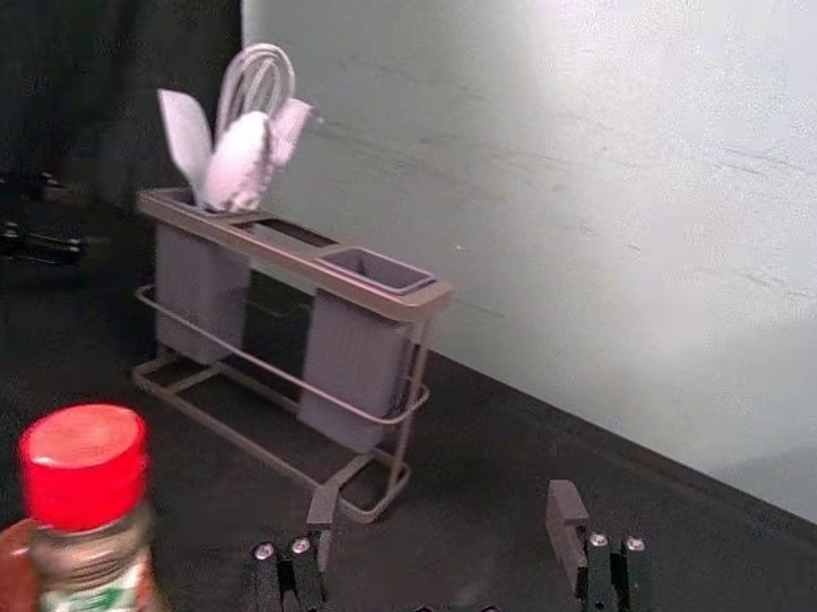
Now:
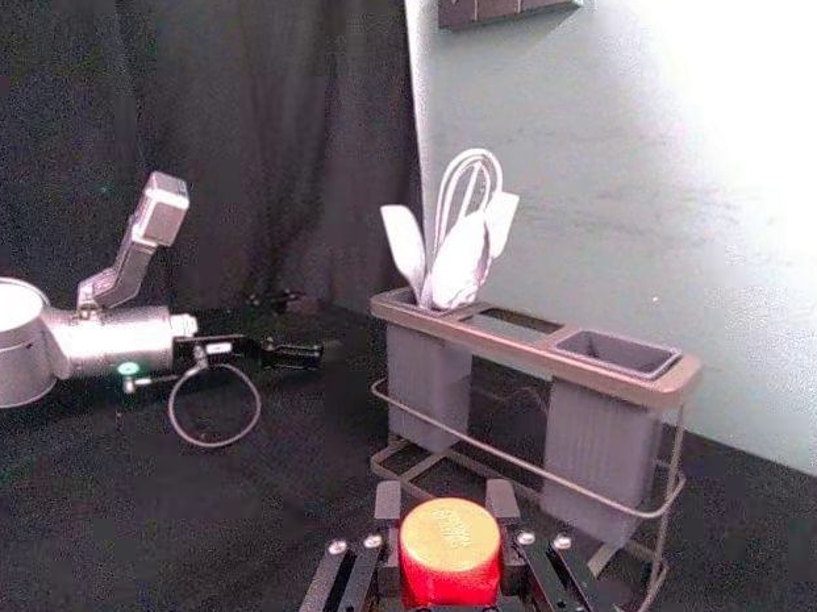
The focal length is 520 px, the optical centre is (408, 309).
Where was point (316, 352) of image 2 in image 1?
[74, 246]
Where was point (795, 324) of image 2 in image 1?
[562, 280]
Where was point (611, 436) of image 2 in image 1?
[363, 348]
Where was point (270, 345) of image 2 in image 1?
[10, 231]
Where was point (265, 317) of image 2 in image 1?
[10, 200]
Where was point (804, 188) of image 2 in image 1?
[584, 162]
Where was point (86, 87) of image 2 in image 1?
out of view
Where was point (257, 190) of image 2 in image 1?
[33, 57]
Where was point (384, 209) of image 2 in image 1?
[165, 94]
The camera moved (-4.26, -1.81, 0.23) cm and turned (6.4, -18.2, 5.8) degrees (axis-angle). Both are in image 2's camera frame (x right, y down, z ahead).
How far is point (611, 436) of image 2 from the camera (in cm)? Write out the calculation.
In image 1: (363, 348)
Lens distortion: small
With the camera's turn undone = (363, 348) rotated by (-6.4, 18.2, -5.8) degrees = (538, 405)
Parallax in x = 538 - 611 = -73 px
Pixels from centre = 538 - 408 = 130 px
Depth = (focal length * move right - pixels from centre * move ahead) / parallax = (520 * (-4.26) - 130 * 0.23) / (-73) = (-2215.2 - 29.9) / (-73) = -2245.1 / (-73) = 30.8 cm
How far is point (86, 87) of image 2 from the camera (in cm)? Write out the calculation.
In image 1: out of view, so can't triangulate
Estimated depth: about 72.7 cm
